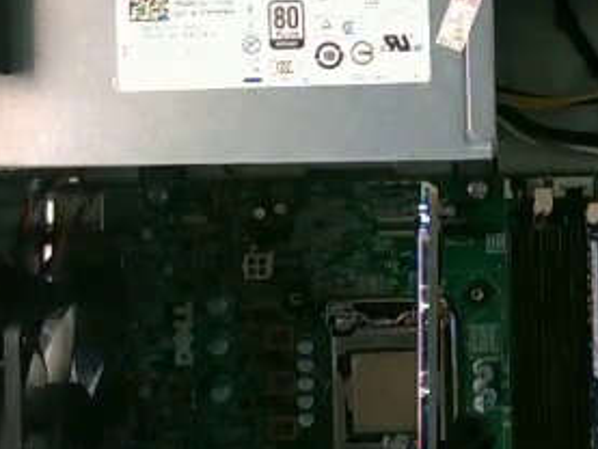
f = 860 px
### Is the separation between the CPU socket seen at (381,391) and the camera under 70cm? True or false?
true

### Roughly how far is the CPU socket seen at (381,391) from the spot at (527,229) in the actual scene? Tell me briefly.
~8.9cm

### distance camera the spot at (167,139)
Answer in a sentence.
It's 21.5cm away.

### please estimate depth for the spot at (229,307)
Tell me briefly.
Close to 36.2cm.

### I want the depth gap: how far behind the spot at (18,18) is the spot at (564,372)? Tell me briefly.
by 13.2cm

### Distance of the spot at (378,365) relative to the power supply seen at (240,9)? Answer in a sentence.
My estimate is 18.7cm.

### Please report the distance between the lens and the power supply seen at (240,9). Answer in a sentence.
The depth is 21.1cm.

